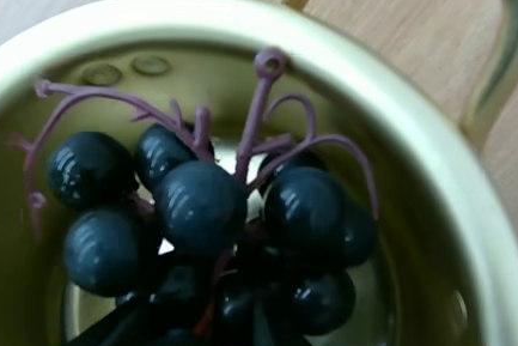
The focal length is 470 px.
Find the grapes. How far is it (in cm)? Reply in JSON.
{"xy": [205, 250], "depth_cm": 10.0}
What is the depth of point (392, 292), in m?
0.14
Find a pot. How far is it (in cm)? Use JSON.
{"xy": [469, 297], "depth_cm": 8.7}
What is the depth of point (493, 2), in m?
0.16
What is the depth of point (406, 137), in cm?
8.8
